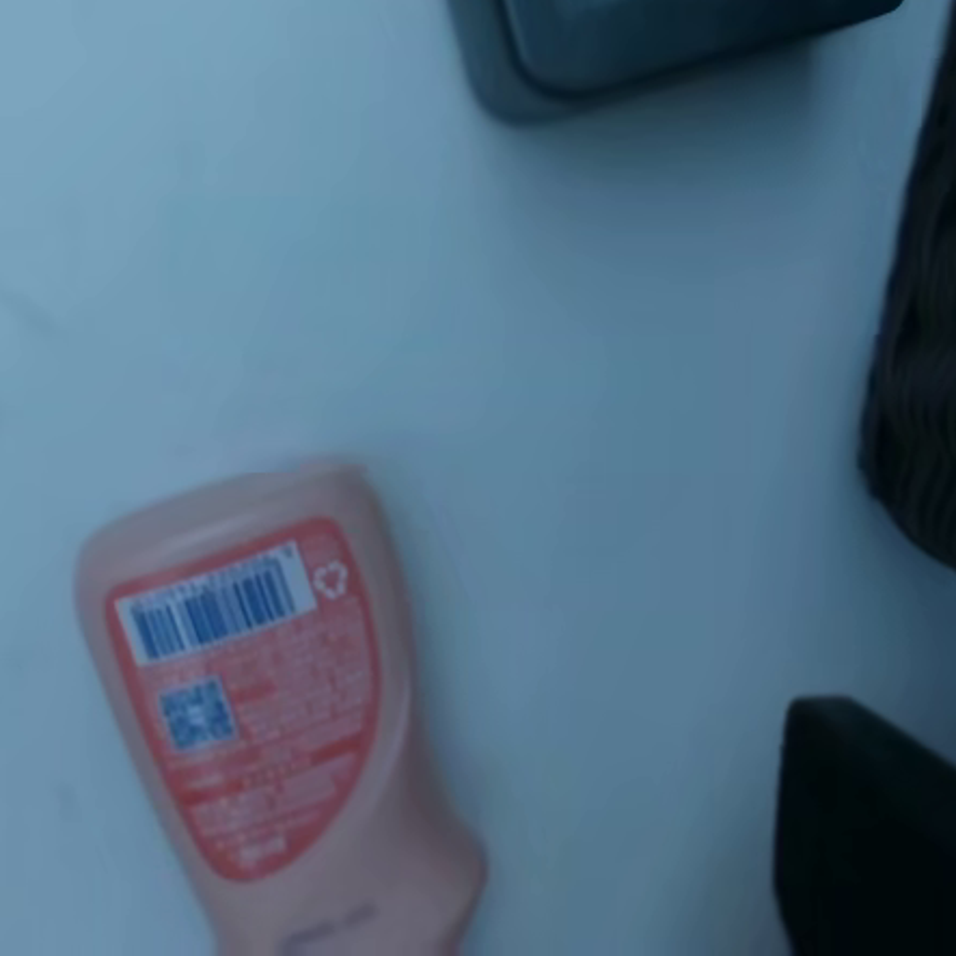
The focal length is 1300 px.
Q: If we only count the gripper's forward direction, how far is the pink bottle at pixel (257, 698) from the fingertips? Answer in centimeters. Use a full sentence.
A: Counting only the direction the gripper points, the pink bottle at pixel (257, 698) is ahead of the jaw tips by 8.2 centimeters.
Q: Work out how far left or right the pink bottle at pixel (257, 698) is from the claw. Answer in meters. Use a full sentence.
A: I need to move sideways to line up with the pink bottle at pixel (257, 698), and the move is 0.011 meters to the left.
